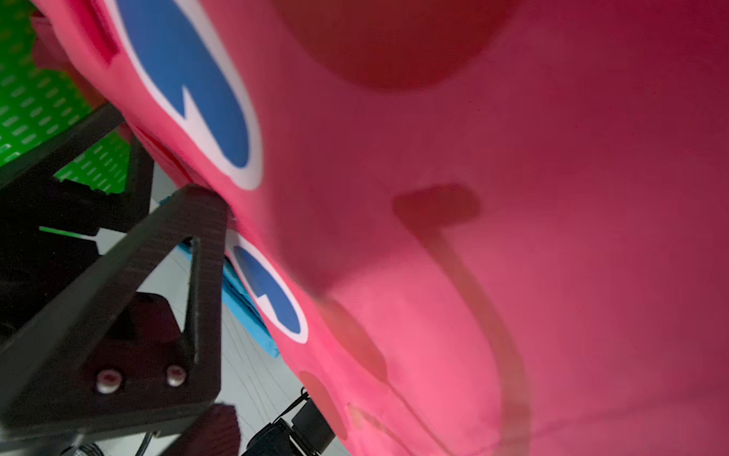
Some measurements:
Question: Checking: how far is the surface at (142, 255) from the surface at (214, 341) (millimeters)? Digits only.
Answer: 48

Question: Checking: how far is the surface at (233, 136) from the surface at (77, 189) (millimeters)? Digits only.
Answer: 149

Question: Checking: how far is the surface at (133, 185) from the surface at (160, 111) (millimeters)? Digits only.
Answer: 120

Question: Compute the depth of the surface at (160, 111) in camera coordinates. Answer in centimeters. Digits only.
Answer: 10.0

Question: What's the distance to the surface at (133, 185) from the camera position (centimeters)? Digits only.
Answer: 19.8

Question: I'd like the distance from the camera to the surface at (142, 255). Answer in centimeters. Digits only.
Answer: 12.9

